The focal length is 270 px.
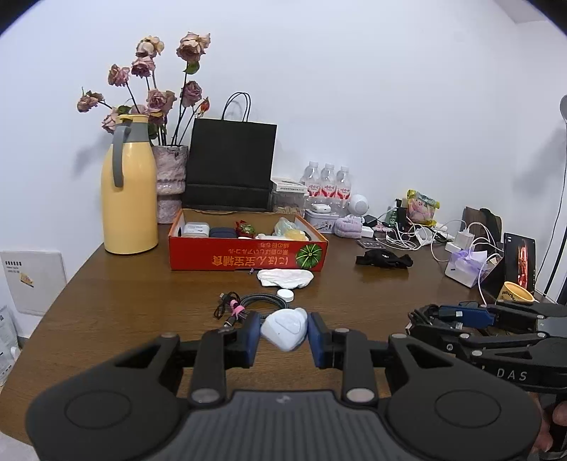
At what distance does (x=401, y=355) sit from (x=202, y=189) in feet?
2.47

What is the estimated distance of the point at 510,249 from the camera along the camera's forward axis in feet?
1.66

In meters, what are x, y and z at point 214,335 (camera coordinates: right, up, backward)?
(-0.027, -0.031, -0.096)

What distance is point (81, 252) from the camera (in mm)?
793

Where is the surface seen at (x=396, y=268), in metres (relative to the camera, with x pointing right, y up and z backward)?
(0.296, -0.034, -0.651)

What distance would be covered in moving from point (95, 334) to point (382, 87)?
113.1cm

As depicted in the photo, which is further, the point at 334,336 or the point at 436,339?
the point at 436,339

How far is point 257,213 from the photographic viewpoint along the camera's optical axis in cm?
71.2

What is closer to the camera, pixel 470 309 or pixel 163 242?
pixel 470 309

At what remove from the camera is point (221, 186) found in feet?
2.45

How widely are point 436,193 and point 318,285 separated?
912mm

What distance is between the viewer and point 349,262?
2.116 feet

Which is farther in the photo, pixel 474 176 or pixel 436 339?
pixel 474 176

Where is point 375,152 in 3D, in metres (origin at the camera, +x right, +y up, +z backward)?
(0.351, 0.400, -0.923)

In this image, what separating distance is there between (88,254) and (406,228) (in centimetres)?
127.4

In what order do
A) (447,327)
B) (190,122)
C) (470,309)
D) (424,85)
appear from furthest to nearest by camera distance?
(424,85), (190,122), (470,309), (447,327)

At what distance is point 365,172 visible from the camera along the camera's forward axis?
0.95 meters

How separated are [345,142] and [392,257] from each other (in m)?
0.49

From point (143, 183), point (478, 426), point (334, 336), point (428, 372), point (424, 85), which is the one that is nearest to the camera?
point (478, 426)

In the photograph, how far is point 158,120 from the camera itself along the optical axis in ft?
1.85

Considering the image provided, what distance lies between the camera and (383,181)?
97.8 cm

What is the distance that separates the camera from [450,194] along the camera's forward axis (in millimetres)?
1089

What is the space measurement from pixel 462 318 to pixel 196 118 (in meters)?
0.77
